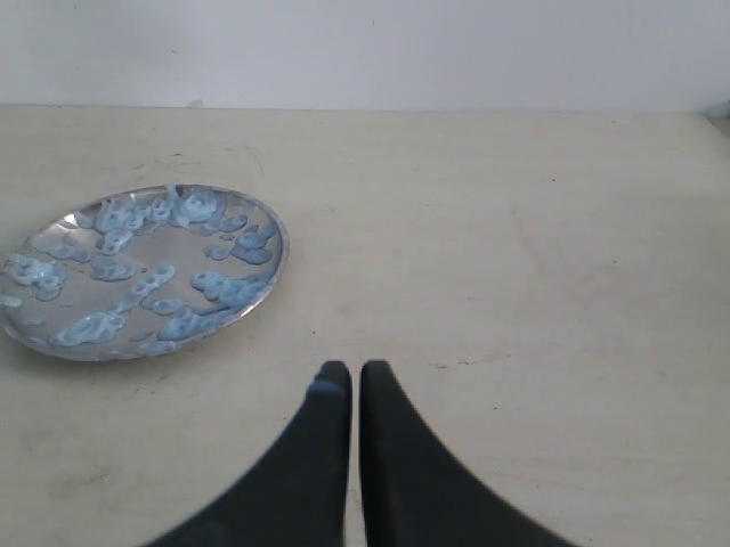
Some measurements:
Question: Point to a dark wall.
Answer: Not in view

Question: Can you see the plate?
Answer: Yes

